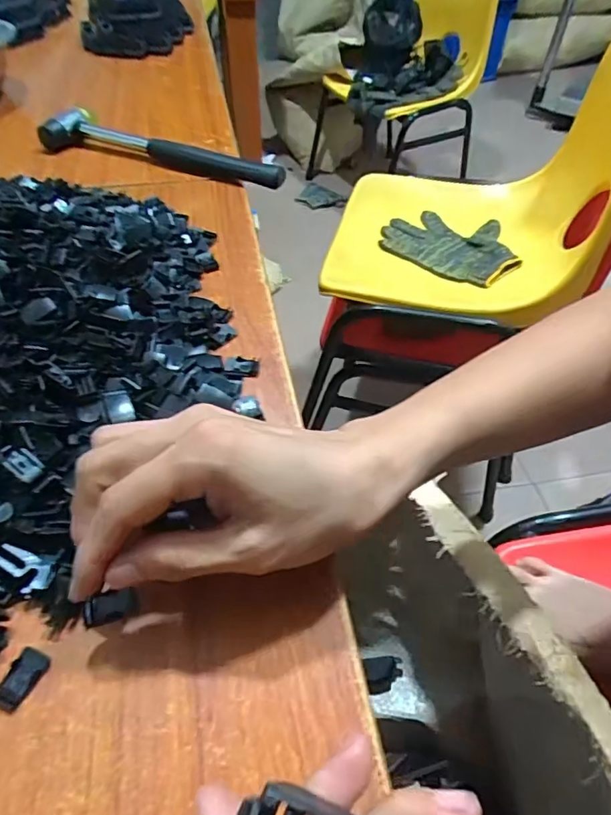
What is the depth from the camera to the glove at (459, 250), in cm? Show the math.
Edges: (379, 240), (521, 259)
True size across the view: about 21.1 cm
Size in pixels = sqrt((521 - 379)^2 + (259 - 240)^2) = 143 px
Focal length: about 520 px
Depth = focal length * true size / size in pixels = 520 * 21.1 / 143 = 76.7 cm
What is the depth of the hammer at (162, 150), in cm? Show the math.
Edges: (37, 127), (285, 169)
True size across the view: about 22.8 cm
Size in pixels = sqrt((285 - 37)^2 + (169 - 127)^2) = 252 px
Depth = focal length * true size / size in pixels = 520 * 22.8 / 252 = 47.0 cm
